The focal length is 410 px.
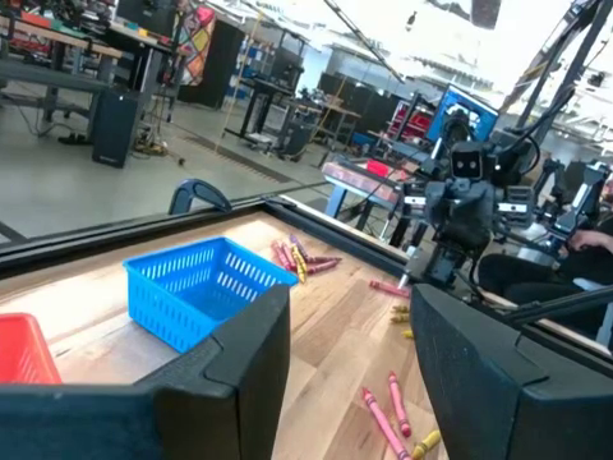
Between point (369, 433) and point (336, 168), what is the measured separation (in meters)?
1.59

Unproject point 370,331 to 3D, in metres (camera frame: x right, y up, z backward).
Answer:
(0.083, -0.131, -0.530)

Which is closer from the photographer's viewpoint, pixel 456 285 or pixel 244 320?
pixel 244 320

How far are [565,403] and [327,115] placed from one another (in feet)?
17.17

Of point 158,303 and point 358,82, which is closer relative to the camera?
point 158,303

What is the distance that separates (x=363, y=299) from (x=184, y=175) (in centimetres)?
356.3

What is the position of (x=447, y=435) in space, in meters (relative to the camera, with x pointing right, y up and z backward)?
(0.030, -0.043, -0.085)

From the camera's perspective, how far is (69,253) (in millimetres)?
437

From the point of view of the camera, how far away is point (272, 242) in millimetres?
699

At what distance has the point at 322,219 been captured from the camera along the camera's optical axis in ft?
2.85

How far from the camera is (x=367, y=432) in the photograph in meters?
0.35

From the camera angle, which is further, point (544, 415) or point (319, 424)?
point (319, 424)

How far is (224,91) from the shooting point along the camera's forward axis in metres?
5.39

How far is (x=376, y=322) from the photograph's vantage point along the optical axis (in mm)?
559

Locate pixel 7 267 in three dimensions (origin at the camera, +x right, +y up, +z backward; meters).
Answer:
(-0.271, -0.034, -0.379)

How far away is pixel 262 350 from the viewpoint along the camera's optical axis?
2.76 inches

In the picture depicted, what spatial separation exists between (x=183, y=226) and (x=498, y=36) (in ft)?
15.09

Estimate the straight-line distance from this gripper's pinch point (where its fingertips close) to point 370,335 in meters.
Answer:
0.43

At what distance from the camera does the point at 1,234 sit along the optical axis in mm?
1983

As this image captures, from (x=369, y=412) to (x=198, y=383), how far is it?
0.36 meters

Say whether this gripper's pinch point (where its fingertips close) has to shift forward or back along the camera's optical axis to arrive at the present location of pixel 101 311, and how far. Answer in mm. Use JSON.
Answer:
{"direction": "forward", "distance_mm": 274}

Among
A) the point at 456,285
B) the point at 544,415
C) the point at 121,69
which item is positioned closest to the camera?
the point at 544,415

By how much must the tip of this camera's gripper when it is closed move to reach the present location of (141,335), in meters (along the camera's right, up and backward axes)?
(-0.161, -0.074, -0.264)

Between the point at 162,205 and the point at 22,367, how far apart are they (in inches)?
115.72

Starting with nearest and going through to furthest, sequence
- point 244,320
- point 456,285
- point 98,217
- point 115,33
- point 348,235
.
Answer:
point 244,320 < point 456,285 < point 348,235 < point 98,217 < point 115,33

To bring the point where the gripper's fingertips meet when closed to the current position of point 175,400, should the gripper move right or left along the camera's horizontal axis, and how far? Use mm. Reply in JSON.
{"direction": "left", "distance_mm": 25}

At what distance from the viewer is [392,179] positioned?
196.0 cm
